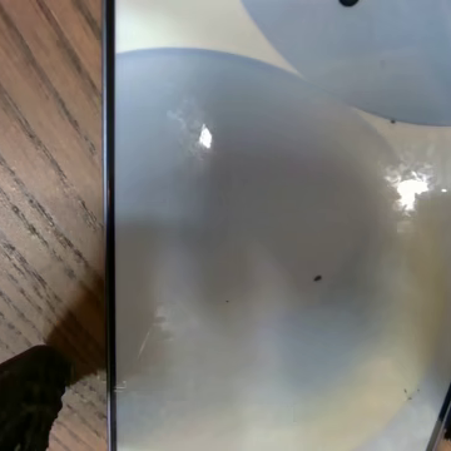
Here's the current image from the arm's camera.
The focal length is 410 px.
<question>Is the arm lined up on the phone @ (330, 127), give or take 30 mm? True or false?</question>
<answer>False.</answer>
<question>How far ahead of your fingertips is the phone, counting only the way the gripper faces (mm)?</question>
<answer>7</answer>
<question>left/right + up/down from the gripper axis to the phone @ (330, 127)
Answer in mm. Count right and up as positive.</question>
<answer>(15, 55)</answer>
